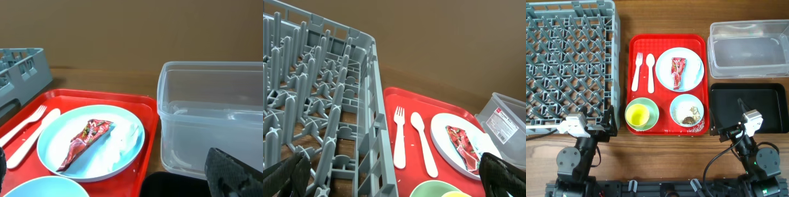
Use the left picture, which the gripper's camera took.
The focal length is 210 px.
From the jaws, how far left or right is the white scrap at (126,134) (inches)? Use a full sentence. The side offset from the fingertips to the white scrap at (126,134) works out to 1.4 inches right.
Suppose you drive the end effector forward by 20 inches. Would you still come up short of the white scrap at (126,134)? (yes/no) no
